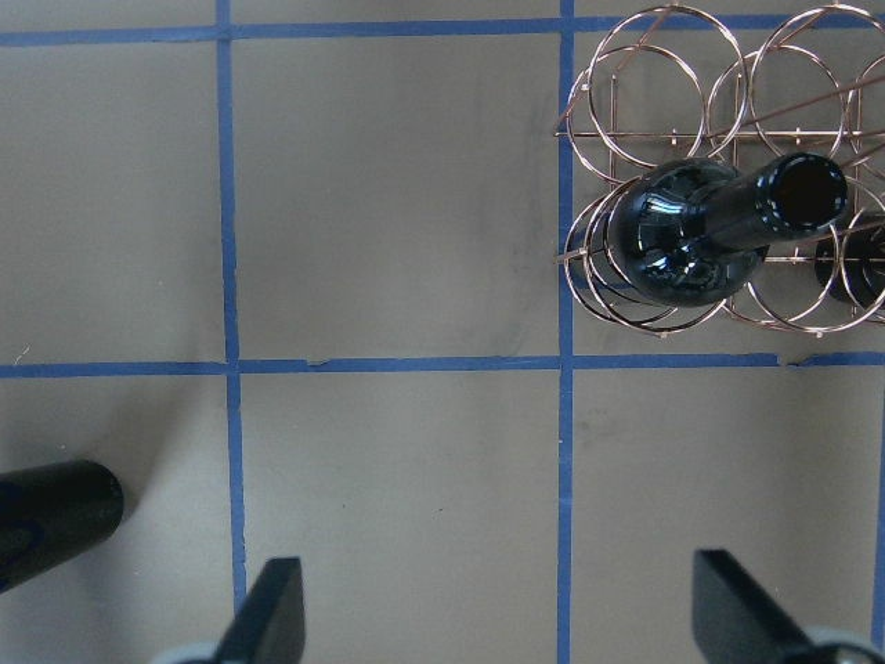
Query: How much do the fingers need to go left or right to get in line with the basket at x=650, y=76 in millimetres?
Result: 131 right
